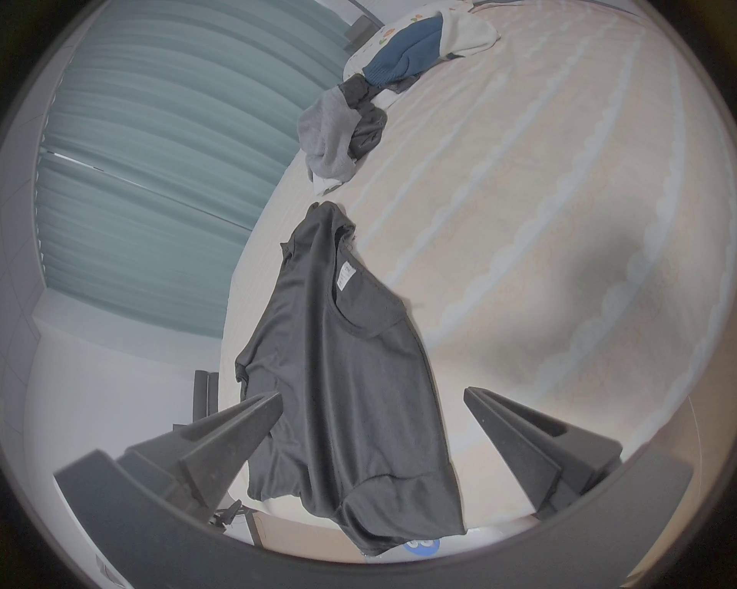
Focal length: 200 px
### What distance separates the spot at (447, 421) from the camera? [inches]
Approximately 4.9in.

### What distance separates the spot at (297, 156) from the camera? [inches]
Approximately 35.1in.

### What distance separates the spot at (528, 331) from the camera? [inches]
Approximately 4.1in.

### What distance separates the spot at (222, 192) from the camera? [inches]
Approximately 45.8in.

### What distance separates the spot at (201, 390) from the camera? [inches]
Approximately 65.4in.

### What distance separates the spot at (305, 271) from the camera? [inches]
Approximately 13.3in.

